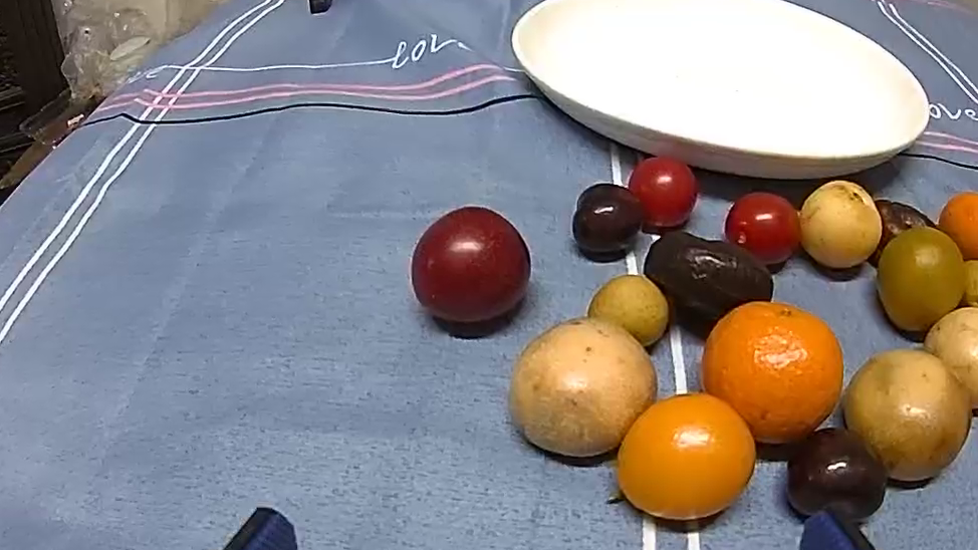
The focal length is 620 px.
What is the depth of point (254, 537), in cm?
9.1
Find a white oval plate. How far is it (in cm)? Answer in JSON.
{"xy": [710, 75], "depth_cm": 36.2}
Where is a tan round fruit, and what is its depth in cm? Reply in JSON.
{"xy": [582, 379], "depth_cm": 17.6}
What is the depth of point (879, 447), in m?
0.171
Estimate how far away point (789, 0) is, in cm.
48.6
